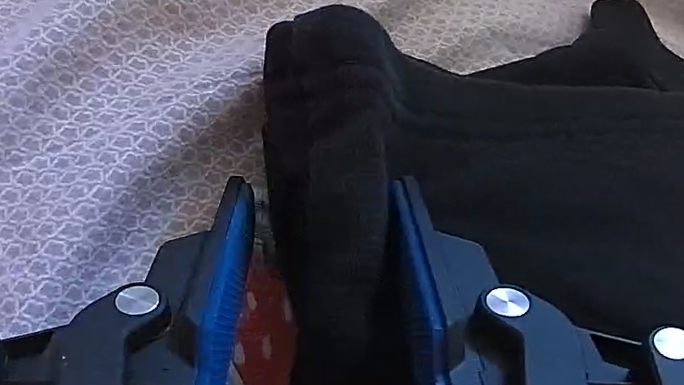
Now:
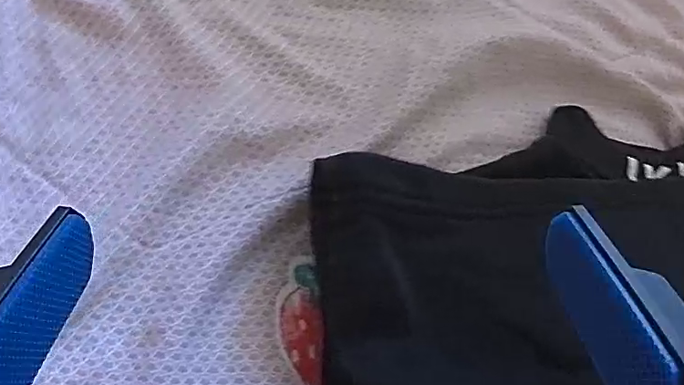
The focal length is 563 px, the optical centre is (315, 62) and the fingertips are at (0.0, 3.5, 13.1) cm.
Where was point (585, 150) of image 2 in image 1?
[641, 55]
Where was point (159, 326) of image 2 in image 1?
[6, 298]
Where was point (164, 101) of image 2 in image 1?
out of view
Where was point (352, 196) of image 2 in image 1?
[338, 78]
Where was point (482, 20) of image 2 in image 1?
out of view
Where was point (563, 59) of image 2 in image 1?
out of view
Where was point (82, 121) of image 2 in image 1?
out of view
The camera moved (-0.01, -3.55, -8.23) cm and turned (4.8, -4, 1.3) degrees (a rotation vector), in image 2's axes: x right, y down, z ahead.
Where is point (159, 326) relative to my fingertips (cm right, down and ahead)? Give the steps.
Match in image 1: (6, 298)
Lens distortion: too large to triangulate
Estimated depth ≈ 18.0 cm
Right of the camera ≈ -5.6 cm
Down from the camera ≈ 9.4 cm
From the fingertips = (right, down, depth) - fingertips = (-5.6, 9.4, 18.0) - (0.0, 3.5, 13.1) = (-5.6, 5.9, 4.9) cm
Would closing now pinch that exact spot? no
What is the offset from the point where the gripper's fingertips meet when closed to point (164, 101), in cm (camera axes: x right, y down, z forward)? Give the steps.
Match in image 1: out of view, so can't triangulate
Estimated depth ≈ 23.4 cm
Right of the camera = (x - centre x) · depth / focal length = (164 - 315) · 23.4 / 563 = -6.3 cm
Down from the camera = (y - centre y) · depth / focal length = (101 - 62) · 23.4 / 563 = 1.6 cm
From the fingertips = (right, down, depth) - fingertips = (-6.3, 1.6, 23.4) - (0.0, 3.5, 13.1) = (-6.3, -1.9, 10.3) cm
Would closing now pinch that exact spot? no
